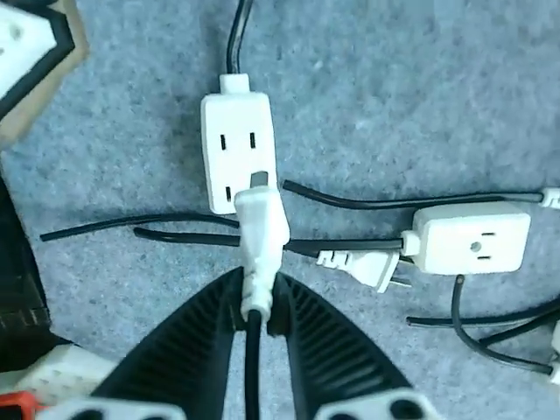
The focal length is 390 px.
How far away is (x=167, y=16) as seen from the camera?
0.158 metres

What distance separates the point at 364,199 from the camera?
0.190 metres

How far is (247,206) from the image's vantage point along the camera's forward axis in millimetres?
124

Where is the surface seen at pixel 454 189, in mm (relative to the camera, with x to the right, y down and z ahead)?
(79, -10, 190)

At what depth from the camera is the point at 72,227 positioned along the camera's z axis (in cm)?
18.8

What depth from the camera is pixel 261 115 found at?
15.6cm

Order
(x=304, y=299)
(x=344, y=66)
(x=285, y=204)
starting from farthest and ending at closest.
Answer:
(x=285, y=204) → (x=344, y=66) → (x=304, y=299)

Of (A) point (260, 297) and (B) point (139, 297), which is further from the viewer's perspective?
(B) point (139, 297)

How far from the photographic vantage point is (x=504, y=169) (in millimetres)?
188

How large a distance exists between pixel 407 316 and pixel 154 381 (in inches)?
6.42

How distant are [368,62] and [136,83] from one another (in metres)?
0.099

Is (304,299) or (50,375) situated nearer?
(304,299)

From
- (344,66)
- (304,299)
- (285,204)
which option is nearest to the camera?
(304,299)

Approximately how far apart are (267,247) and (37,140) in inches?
4.84

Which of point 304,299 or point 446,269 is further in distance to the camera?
point 446,269

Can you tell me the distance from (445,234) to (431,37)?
8.4cm

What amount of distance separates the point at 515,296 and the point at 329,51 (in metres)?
0.162

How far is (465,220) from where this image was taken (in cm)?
17.6

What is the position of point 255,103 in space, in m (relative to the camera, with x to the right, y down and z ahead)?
(-0.014, -0.042, 0.155)

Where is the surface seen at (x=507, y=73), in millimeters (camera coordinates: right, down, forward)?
(95, -59, 172)

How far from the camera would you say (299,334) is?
0.099 metres

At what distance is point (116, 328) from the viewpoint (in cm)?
20.5

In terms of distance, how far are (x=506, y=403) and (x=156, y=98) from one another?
0.860ft
